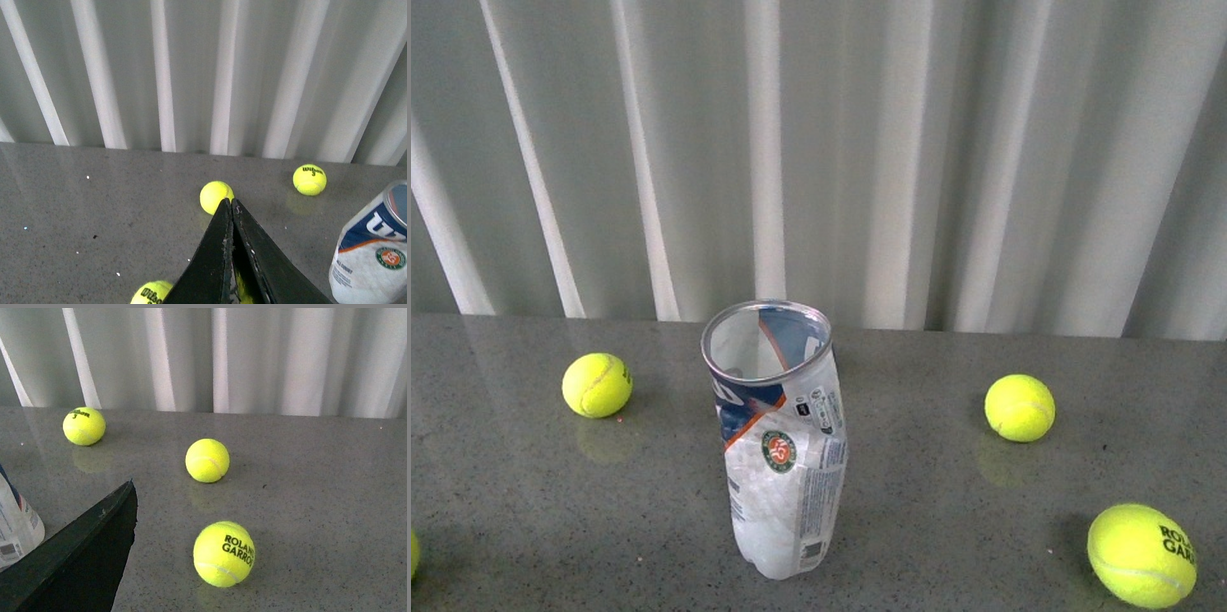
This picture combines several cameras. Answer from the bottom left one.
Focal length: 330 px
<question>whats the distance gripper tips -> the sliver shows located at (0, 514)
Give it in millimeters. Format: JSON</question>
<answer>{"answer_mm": 354}</answer>
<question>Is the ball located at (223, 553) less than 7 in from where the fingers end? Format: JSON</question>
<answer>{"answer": false}</answer>
